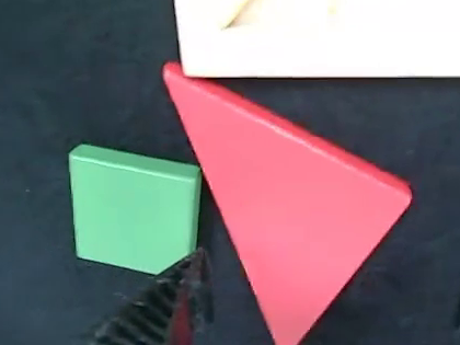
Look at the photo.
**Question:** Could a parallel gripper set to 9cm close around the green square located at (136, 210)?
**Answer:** yes

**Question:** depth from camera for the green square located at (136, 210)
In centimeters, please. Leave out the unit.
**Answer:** 14.1

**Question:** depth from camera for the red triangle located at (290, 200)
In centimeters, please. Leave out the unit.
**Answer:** 13.6

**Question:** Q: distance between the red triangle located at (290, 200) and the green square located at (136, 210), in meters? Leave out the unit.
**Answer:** 0.044

